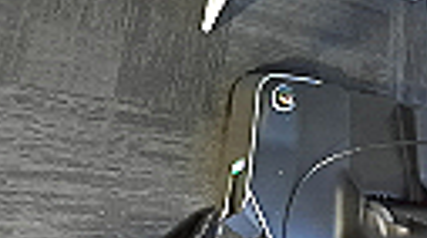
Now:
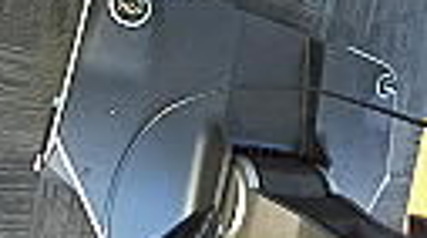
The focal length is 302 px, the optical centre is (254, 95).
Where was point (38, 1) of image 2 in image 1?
[195, 98]
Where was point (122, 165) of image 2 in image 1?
[290, 210]
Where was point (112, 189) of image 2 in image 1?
[285, 228]
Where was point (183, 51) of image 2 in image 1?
[317, 125]
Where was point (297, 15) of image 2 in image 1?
[374, 83]
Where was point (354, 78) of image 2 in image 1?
out of view
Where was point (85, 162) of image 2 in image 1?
[269, 207]
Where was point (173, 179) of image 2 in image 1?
[323, 221]
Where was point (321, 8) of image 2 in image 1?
[393, 75]
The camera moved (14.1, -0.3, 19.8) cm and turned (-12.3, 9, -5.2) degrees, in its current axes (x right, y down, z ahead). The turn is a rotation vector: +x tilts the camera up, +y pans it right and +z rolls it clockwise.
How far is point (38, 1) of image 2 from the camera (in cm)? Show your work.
Match in image 1: (195, 98)
Lens distortion: small
With the camera's turn undone = (195, 98) rotated by (12.3, -9, 5.2) degrees = (145, 23)
Disparity in x = 145 - 38 = 107 px
Pixels from centre = 145 - 254 = -109 px
Depth = (focal length * move right - pixels from centre * move ahead) / disparity = (302 * 14.1 - (-109) * 19.8) / 107 = (4258.2 - (-2158.2)) / 107 = 6416.4 / 107 = 60.0 cm
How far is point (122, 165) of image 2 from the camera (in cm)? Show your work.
Match in image 1: (290, 210)
Lens distortion: small
With the camera's turn undone = (290, 210) rotated by (12.3, -9, 5.2) degrees = (235, 141)
Disparity in x = 235 - 122 = 113 px
Pixels from centre = 235 - 254 = -19 px
Depth = (focal length * move right - pixels from centre * move ahead) / disparity = (302 * 14.1 - (-19) * 19.8) / 113 = (4258.2 - (-376.2)) / 113 = 4634.4 / 113 = 41.0 cm
